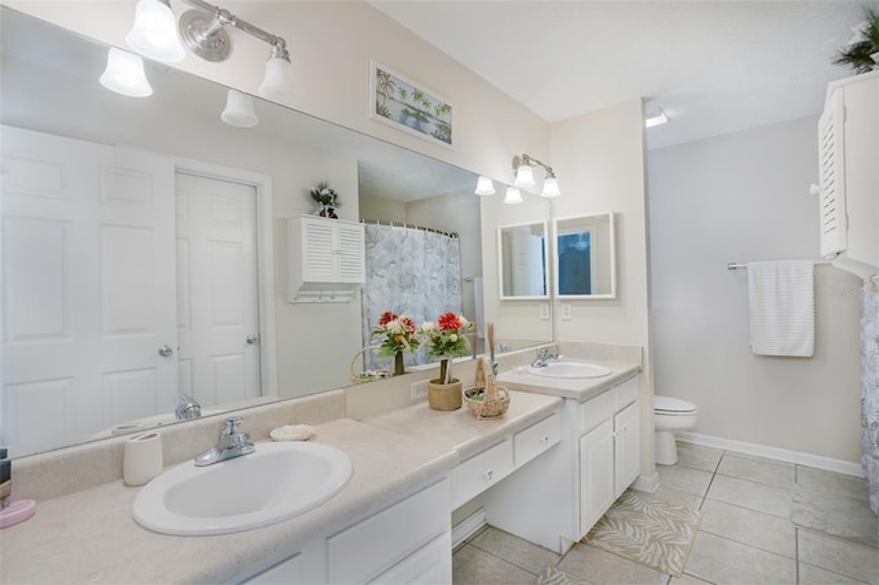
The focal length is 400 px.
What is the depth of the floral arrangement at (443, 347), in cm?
171.2
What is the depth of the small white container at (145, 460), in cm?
98.0
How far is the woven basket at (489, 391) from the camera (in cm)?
153.3
